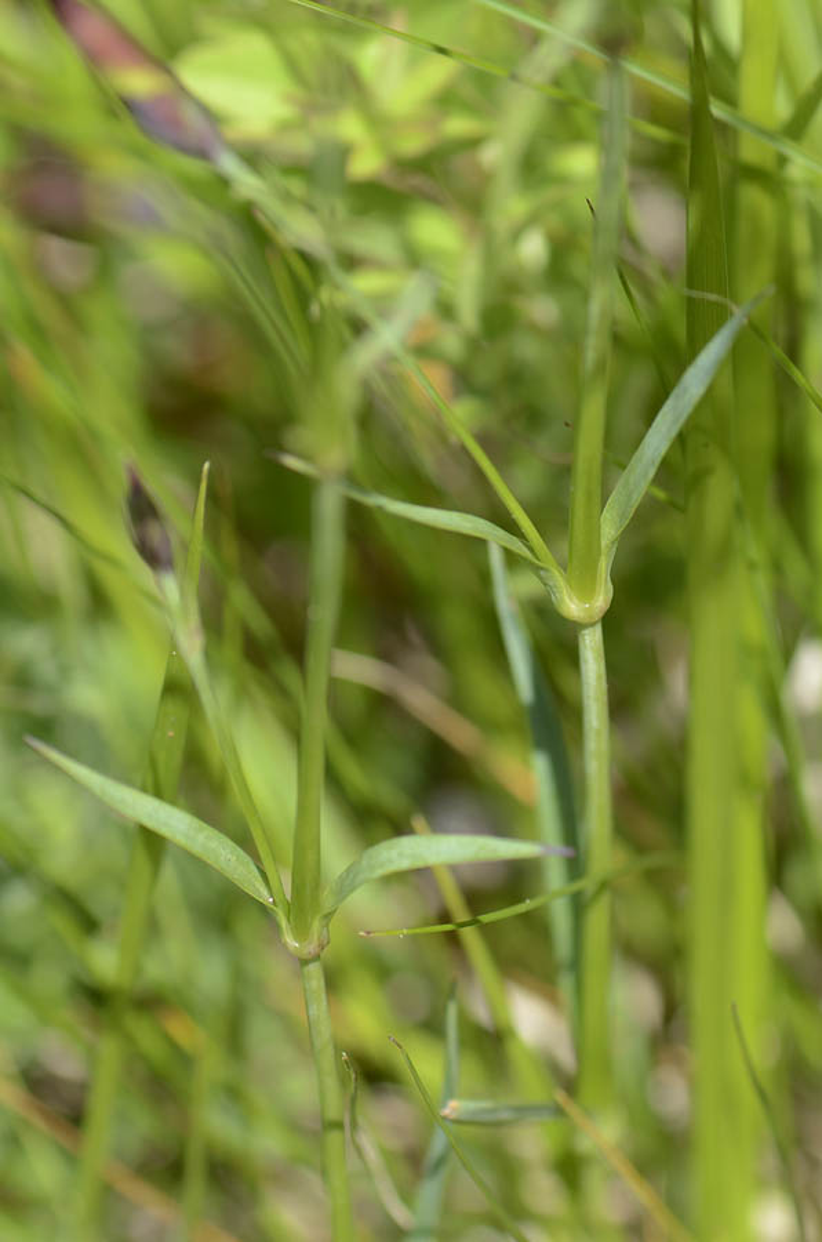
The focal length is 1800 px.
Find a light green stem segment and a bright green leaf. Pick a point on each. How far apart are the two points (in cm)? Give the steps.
Light green stem segment: at (597, 351), depth ≈ 15.9 cm
Bright green leaf: at (669, 427), depth ≈ 16.6 cm
Difference in the image plane ≈ 0.9 cm
Depth difference = 16.6 − 15.9 = 0.7 cm
Total distance = √(difference in the image plane² + depth difference²) = √(0.9² + 0.7²) = 1.1 cm
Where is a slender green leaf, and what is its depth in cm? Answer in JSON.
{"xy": [542, 765], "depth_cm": 20.8}
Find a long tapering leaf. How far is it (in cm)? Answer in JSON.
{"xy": [421, 511], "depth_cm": 16.8}
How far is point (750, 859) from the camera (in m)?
0.218
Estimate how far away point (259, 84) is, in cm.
22.5
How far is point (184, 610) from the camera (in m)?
0.172
